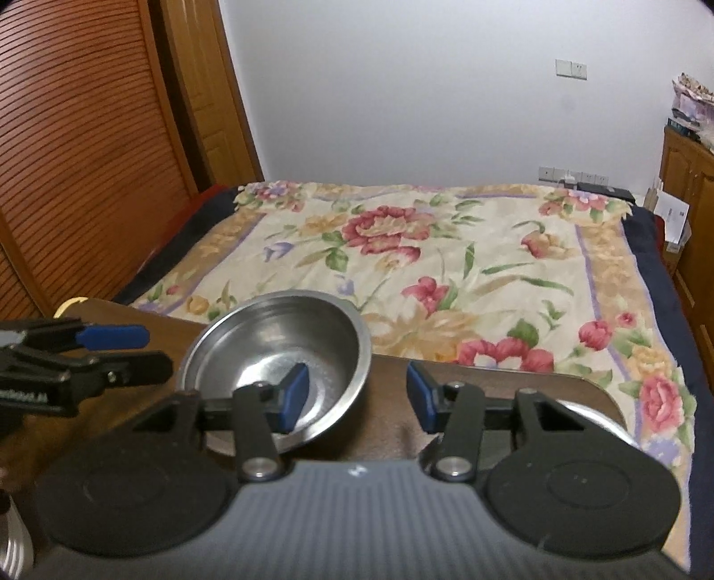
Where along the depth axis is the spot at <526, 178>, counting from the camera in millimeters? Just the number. 1556
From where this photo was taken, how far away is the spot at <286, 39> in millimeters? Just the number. 1451
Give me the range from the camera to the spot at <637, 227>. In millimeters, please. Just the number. 687
